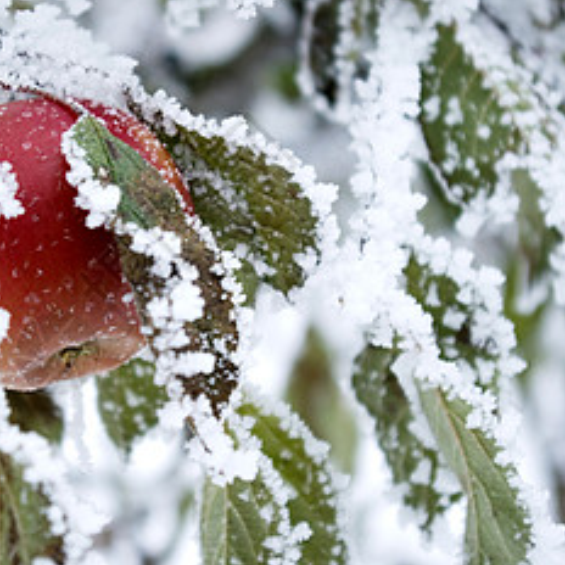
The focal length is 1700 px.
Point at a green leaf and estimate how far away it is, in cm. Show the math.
Location: (142, 269)
Edges: (93, 118), (230, 395)
Apparent size = sqrt((230 - 93)^2 + (395 - 118)^2) = 309 px
Actual size ≈ 6.5 cm
Depth = focal length * actual size / apparent size = 1700 * 6.5 / 309 = 35.8 cm
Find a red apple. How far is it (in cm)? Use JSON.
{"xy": [23, 247], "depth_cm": 37.3}
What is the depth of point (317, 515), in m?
0.456
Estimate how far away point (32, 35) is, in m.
0.417
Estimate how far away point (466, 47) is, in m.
0.479
